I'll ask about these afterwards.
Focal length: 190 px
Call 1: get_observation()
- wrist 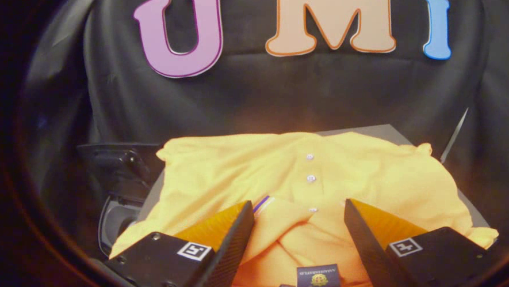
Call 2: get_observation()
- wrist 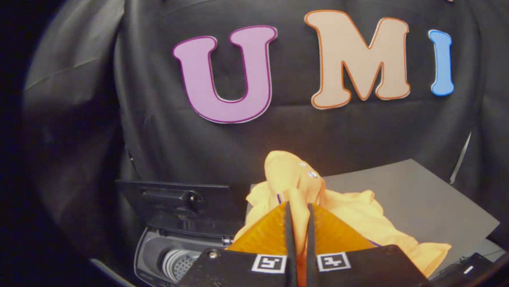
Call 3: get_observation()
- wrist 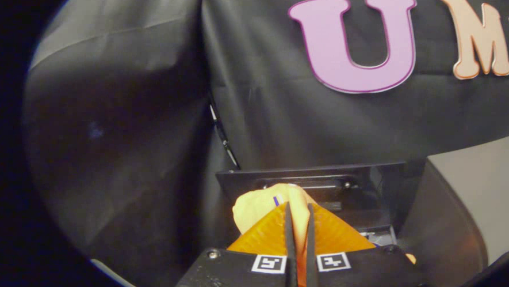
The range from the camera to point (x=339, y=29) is 32.8 cm.
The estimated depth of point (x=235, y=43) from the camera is 42.0 cm.
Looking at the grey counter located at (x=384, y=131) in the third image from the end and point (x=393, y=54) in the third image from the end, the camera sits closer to the grey counter located at (x=384, y=131) in the third image from the end.
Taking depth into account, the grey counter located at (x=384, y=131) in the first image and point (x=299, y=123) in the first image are 26.2 cm apart.
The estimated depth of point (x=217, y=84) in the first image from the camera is 46.4 cm.
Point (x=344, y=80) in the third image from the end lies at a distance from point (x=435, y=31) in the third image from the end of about 36.3 cm.
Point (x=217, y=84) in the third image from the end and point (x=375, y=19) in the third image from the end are 44.0 cm apart.
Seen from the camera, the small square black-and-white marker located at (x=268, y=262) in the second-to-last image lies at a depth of 6.4 cm.
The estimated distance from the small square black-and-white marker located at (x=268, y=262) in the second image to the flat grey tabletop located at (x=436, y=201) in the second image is 34.3 cm.
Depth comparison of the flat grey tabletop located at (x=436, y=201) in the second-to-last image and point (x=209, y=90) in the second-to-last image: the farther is point (x=209, y=90) in the second-to-last image.
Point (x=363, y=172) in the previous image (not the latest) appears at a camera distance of 34.7 cm.
